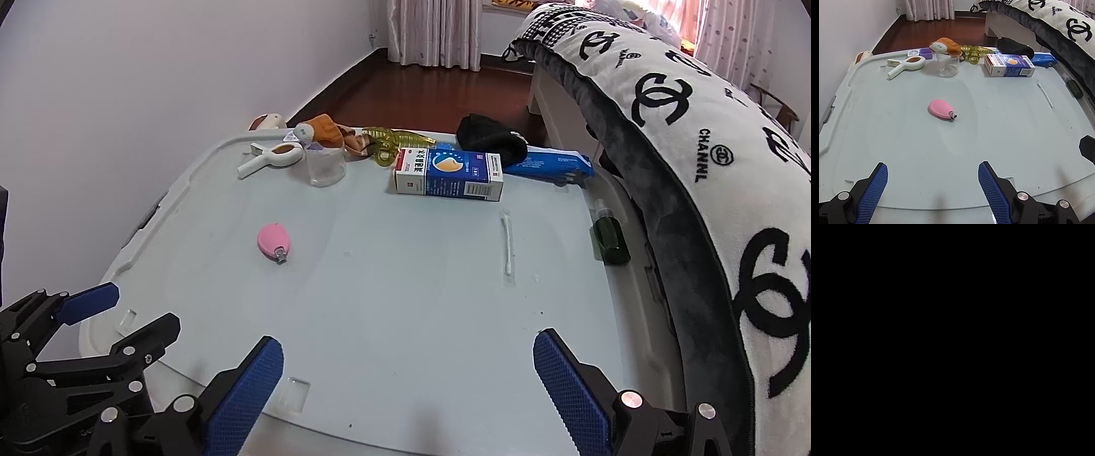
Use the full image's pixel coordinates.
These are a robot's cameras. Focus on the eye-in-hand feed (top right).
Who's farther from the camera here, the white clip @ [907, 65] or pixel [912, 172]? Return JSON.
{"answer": "white clip @ [907, 65]"}
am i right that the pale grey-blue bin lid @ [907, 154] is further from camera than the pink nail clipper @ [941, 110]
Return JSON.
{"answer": false}
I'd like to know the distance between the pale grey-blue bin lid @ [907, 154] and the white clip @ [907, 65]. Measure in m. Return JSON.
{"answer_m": 0.210}
